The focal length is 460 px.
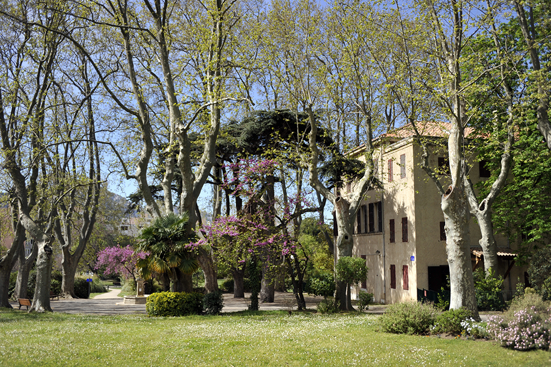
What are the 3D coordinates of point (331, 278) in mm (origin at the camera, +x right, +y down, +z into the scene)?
(3556, 6009, 29047)

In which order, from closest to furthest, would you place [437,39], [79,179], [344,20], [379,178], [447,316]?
[447,316] → [437,39] → [344,20] → [79,179] → [379,178]

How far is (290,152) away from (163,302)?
9.57 meters

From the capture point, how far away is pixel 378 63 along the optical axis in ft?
63.7

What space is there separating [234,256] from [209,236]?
4.99 feet

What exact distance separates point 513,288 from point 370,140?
1391cm

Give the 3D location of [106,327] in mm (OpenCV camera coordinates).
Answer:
(-5358, 4554, 14492)

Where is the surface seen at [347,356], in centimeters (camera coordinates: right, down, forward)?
(156, 374, 988)

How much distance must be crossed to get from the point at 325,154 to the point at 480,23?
13398 mm

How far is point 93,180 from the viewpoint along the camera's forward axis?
28.2 metres

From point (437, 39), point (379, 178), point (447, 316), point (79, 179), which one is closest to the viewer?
point (447, 316)

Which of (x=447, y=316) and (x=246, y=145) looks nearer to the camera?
(x=447, y=316)

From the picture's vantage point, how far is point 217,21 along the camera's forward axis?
1950cm

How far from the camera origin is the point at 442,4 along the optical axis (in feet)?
49.7

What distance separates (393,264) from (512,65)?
12930 mm

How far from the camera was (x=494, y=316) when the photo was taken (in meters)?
11.5

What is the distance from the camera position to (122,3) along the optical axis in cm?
2041

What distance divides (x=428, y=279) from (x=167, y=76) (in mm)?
17758

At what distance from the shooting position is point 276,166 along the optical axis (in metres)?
22.4

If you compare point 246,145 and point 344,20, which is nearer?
point 344,20

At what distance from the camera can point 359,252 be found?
32531mm

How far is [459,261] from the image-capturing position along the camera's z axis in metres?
13.9

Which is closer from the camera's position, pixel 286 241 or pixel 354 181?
pixel 286 241
